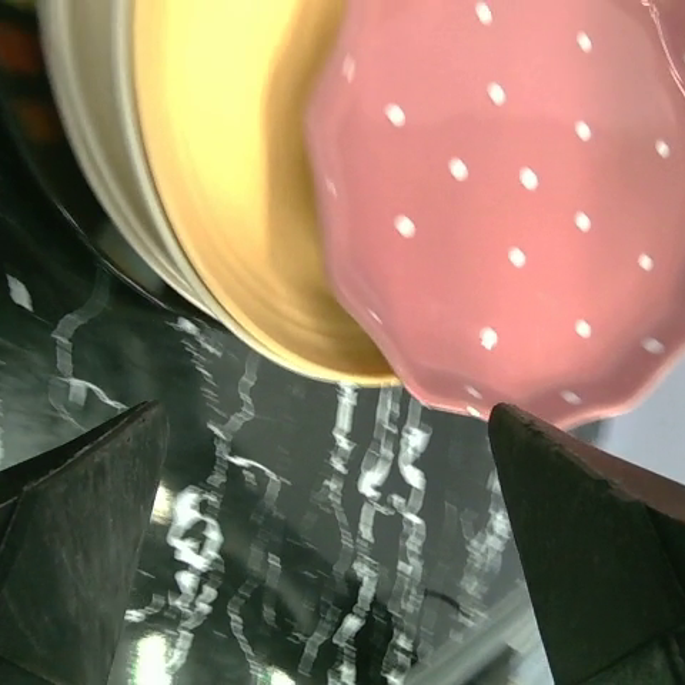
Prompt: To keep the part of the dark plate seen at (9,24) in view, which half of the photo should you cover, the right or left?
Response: right

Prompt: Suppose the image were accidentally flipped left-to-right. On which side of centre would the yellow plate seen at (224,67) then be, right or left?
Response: right

